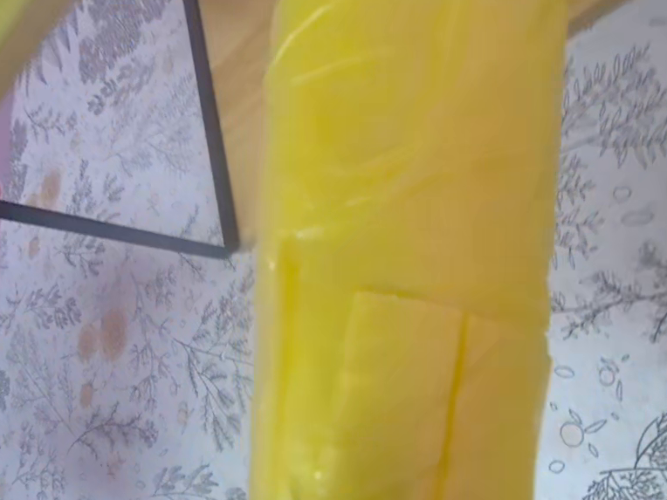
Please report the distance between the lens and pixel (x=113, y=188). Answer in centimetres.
49.8 cm.
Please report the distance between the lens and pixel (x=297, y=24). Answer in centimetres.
9.6 cm.
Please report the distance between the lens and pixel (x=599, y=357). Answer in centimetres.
22.4 cm.
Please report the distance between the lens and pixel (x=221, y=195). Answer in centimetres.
38.0 cm.
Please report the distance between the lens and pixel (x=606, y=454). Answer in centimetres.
21.7 cm.
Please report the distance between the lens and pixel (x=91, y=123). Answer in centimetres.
54.1 cm.
